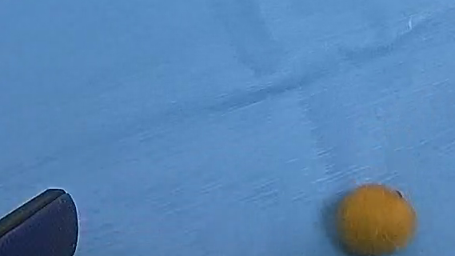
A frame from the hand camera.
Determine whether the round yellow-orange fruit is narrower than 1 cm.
no
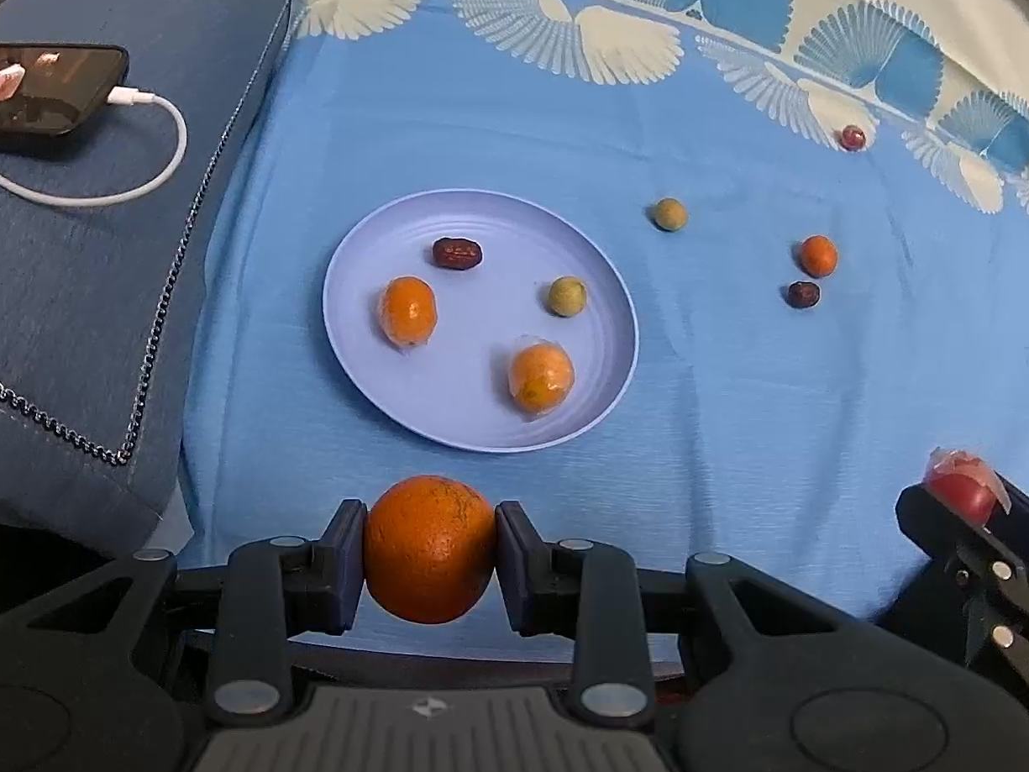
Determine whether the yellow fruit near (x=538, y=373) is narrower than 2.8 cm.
no
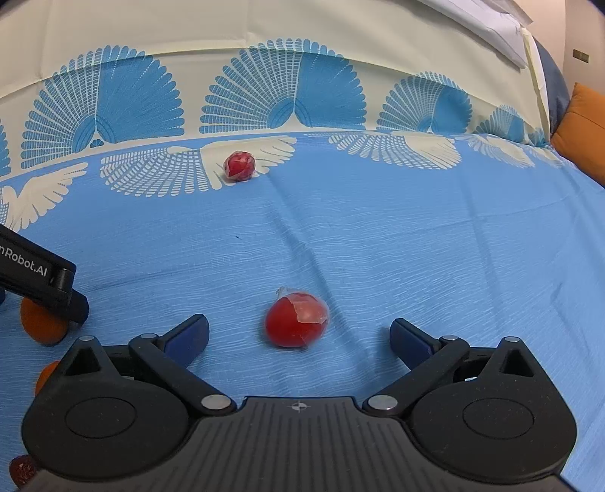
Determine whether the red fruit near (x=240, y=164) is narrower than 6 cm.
yes
